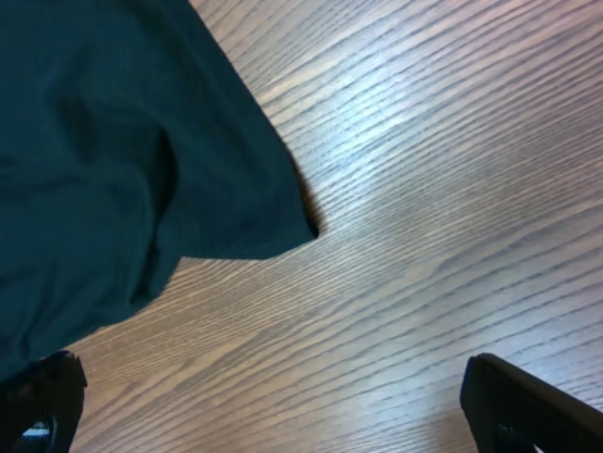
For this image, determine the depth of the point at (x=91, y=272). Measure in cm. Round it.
Approximately 36cm.
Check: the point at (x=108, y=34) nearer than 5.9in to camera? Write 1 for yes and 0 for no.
0
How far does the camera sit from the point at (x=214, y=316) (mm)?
About 341mm from the camera.
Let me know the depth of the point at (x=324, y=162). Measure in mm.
The point at (x=324, y=162) sits about 290mm away.
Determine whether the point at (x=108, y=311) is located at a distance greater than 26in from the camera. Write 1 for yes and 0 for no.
0
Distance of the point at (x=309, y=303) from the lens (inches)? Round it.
The point at (x=309, y=303) sits about 12in away.
